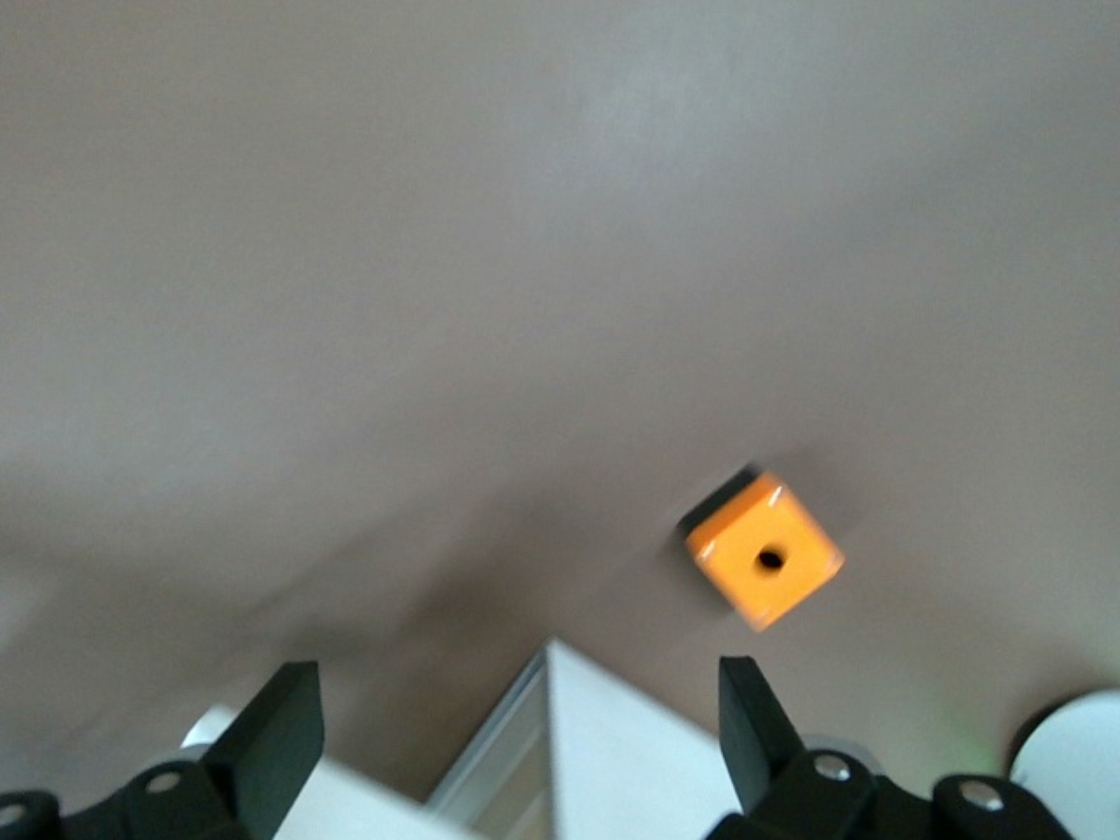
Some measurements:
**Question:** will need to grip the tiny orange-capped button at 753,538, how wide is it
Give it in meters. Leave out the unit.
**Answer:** 0.081

